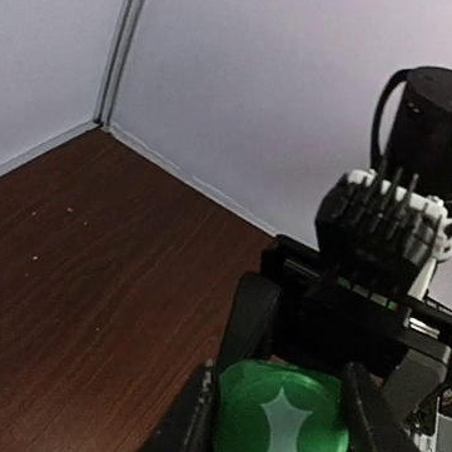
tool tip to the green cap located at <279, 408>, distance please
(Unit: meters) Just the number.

0.015

